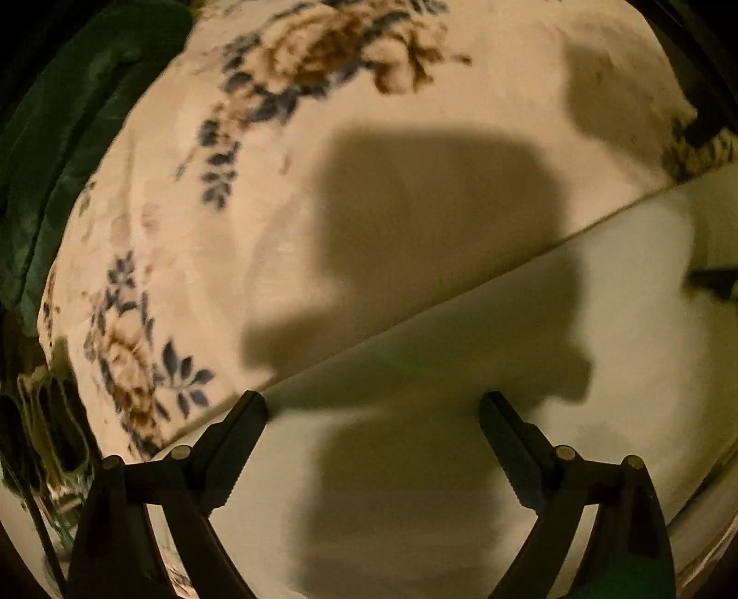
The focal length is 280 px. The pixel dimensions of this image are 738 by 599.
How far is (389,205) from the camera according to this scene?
0.120 meters

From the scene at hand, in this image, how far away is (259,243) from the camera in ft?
0.432

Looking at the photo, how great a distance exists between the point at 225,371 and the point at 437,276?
12.3cm

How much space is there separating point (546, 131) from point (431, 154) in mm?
68

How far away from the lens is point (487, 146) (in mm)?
110

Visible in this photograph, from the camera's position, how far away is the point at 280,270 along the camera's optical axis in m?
0.130

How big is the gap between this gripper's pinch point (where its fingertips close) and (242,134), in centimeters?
16.5

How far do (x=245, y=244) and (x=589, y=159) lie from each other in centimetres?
19.3

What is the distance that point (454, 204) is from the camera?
0.378ft

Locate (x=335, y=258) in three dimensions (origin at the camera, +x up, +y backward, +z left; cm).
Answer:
(2.5, -12.6, 1.7)

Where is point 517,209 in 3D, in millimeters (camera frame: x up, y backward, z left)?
(47, -110, -67)

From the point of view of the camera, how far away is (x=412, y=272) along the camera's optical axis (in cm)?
12.0

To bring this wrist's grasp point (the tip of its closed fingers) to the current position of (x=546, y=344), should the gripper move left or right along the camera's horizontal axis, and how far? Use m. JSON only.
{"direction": "right", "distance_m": 0.079}

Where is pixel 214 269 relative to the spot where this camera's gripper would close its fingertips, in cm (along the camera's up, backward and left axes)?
(5.9, -0.8, 9.0)

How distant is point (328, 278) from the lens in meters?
0.126

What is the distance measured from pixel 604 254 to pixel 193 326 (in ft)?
0.759

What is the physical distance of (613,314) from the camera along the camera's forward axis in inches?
3.99

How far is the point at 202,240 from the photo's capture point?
0.140m

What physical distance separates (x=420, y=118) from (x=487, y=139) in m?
0.035

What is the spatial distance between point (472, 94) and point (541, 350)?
0.135 m

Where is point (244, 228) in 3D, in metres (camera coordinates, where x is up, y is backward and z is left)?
(0.045, -0.133, 0.069)
